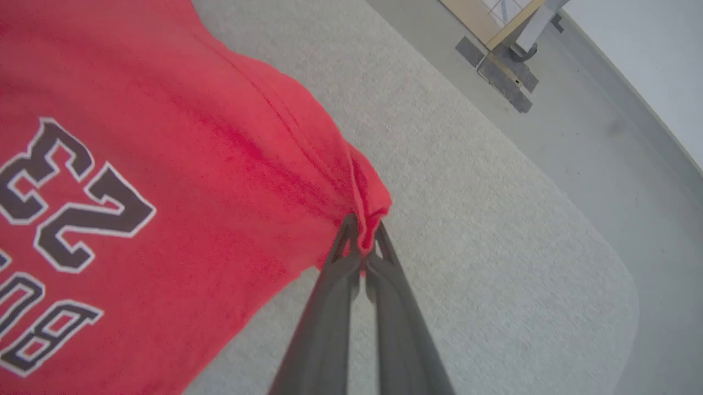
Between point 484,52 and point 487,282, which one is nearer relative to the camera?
point 487,282

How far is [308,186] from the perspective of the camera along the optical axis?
18.5 cm

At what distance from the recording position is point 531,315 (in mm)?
239

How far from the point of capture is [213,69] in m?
0.175

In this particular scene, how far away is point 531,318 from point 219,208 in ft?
0.906

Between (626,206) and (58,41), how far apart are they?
116.9cm

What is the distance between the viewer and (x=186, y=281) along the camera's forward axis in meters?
0.176

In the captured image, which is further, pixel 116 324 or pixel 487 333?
pixel 487 333

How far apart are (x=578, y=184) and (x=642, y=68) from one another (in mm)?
329

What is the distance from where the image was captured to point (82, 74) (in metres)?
0.168

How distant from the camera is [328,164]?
181 mm

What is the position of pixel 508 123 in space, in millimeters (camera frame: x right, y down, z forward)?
(424, -194, 716)

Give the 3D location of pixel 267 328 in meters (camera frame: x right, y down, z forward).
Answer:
(-0.059, 0.095, 0.193)

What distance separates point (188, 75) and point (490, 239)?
0.266 m

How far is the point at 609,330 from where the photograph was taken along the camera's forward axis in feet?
0.856

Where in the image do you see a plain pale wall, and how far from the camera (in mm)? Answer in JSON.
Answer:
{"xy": [648, 55], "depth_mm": 620}

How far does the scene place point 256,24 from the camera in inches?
8.63

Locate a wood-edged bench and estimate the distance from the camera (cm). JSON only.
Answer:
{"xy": [510, 22], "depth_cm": 61.5}

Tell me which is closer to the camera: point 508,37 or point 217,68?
point 217,68
